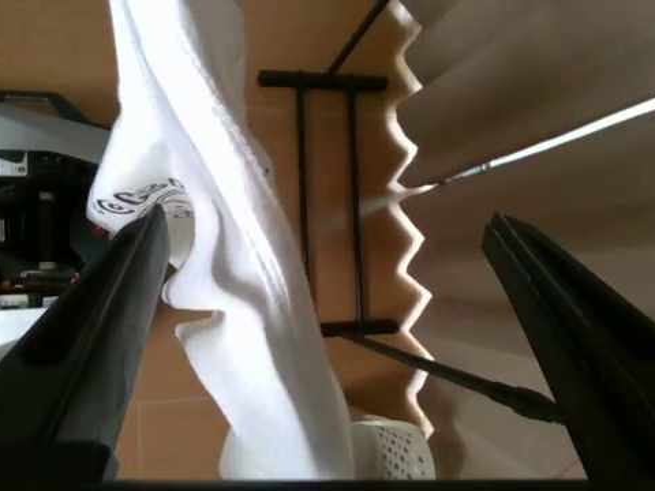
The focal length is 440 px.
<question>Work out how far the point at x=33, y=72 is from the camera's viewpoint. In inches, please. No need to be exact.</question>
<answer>44 inches</answer>
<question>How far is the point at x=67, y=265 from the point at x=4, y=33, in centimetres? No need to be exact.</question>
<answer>67 centimetres</answer>
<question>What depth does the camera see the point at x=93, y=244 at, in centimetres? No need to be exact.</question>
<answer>94 centimetres</answer>
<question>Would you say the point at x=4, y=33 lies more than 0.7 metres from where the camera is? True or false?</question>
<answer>true</answer>
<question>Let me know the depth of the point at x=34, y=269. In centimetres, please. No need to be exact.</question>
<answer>94 centimetres</answer>
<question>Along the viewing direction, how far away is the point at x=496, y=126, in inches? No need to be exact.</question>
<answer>41 inches</answer>
